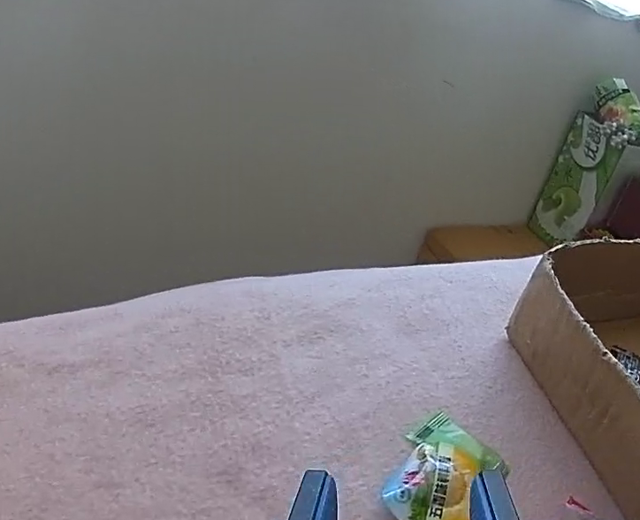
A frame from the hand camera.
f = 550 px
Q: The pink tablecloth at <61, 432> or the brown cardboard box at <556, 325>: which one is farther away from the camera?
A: The brown cardboard box
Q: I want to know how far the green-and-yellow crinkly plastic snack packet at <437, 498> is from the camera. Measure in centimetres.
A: 19.7 centimetres
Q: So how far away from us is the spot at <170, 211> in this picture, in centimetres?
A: 69.3 centimetres
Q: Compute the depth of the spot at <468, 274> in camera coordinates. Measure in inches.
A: 13.8 inches
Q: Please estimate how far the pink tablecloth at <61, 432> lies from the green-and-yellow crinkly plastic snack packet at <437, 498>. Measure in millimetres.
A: 165 millimetres
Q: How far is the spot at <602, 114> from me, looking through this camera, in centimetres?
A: 78.9 centimetres
